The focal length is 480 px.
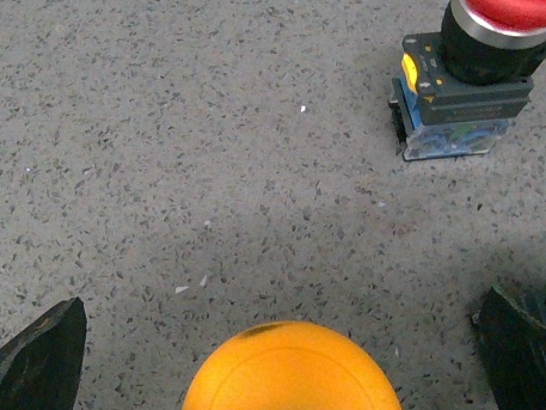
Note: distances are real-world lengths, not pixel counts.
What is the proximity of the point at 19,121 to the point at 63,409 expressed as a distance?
14.4cm

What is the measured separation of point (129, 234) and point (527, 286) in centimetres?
13.8

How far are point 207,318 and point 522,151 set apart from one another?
0.439 ft

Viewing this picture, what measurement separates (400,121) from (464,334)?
8.1cm

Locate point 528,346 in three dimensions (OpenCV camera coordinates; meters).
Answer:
(0.045, 0.025, 0.087)

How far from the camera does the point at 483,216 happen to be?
0.18m

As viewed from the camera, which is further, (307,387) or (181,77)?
(181,77)

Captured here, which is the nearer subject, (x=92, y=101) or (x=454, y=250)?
(x=454, y=250)

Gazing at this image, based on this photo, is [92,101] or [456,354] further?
[92,101]

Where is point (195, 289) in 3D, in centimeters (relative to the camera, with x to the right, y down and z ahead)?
(-2.7, 2.9, 16.2)

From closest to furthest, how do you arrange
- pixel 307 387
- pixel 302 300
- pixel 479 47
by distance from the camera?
pixel 307 387 < pixel 479 47 < pixel 302 300

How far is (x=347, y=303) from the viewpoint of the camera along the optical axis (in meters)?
0.16

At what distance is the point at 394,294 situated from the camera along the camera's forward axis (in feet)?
0.54

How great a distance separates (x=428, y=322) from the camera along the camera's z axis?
0.524ft

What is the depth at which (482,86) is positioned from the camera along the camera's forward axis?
0.15 metres

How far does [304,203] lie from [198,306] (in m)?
0.05

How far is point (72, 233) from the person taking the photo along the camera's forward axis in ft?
0.56

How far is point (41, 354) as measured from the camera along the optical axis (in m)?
0.08

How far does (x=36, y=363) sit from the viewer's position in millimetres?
75

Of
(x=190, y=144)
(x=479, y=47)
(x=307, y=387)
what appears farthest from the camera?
(x=190, y=144)

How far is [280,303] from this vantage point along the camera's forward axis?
16.1 centimetres

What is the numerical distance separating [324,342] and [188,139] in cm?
12.3

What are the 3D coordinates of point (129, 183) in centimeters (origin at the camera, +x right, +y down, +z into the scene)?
(-5.5, -0.8, 17.9)
